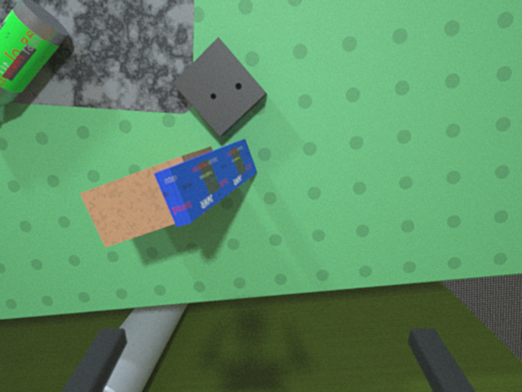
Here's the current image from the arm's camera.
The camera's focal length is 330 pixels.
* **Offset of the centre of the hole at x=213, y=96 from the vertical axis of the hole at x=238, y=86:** 0.029 metres
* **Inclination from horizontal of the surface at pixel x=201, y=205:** 77°
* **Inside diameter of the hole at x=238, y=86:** 0.007 metres
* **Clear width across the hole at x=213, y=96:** 0.007 metres
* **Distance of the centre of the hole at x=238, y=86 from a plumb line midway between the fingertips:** 0.122 metres
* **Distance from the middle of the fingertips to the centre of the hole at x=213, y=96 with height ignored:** 0.125 metres
